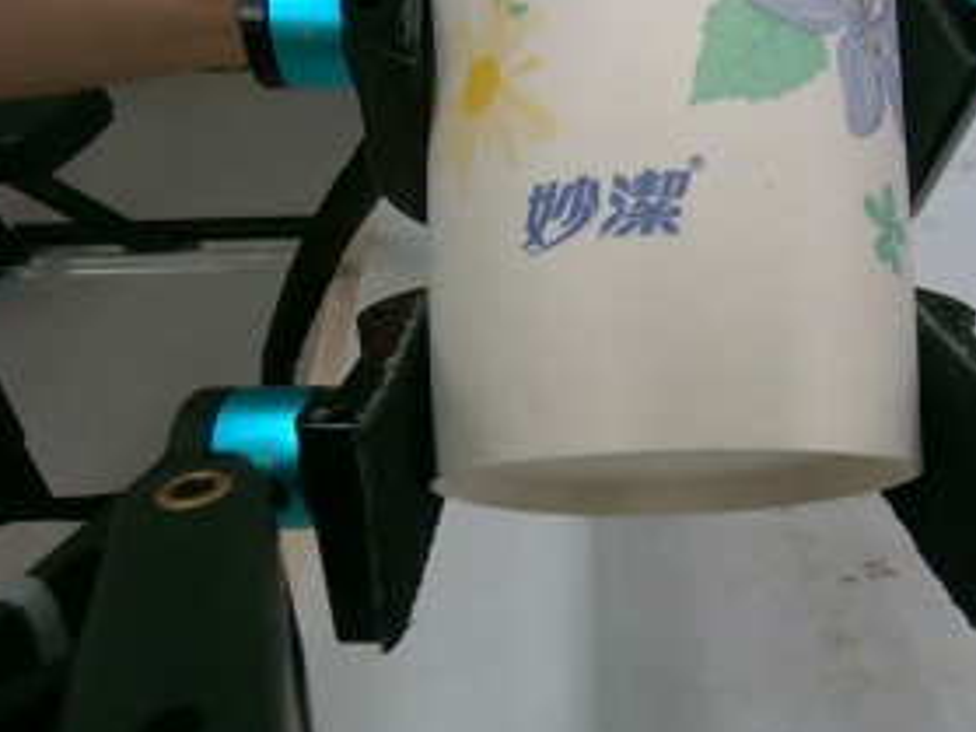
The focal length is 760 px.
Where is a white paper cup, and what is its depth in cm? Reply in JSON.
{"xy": [673, 278], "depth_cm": 7.5}
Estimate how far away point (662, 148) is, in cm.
7.6
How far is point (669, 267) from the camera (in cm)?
7.5
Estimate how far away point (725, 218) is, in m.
0.076
